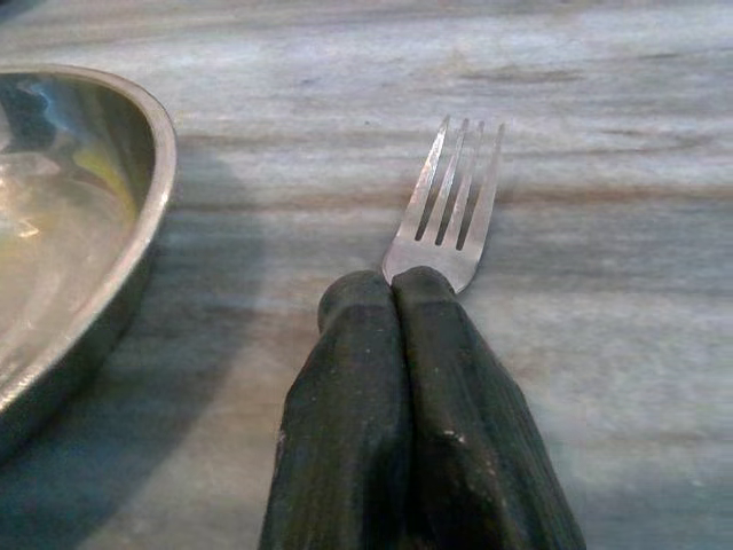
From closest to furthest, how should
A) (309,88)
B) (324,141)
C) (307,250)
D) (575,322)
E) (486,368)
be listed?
(486,368)
(575,322)
(307,250)
(324,141)
(309,88)

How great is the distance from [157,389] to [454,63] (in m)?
0.156

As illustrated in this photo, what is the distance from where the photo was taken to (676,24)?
7.32 inches

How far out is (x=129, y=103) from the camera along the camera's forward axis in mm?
123

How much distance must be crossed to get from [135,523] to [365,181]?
97 mm

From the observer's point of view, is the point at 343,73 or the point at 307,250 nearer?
the point at 307,250

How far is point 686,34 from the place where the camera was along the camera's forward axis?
179mm

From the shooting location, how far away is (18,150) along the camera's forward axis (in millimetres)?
137

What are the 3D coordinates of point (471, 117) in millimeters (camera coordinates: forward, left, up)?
(154, -35, 50)

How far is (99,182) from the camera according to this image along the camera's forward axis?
0.439ft

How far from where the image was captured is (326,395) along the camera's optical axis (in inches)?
2.57

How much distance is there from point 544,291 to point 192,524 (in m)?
0.083

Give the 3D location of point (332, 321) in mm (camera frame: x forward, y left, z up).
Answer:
(87, 6, -10)

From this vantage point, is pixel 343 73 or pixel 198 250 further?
pixel 343 73

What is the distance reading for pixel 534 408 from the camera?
0.086 meters

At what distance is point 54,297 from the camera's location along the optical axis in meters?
0.110

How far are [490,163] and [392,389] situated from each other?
9.3 cm

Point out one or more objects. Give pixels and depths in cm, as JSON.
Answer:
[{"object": "grey marble table", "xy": [596, 136], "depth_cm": 14.2}, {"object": "silver metal fork", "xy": [455, 199], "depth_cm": 12.7}]
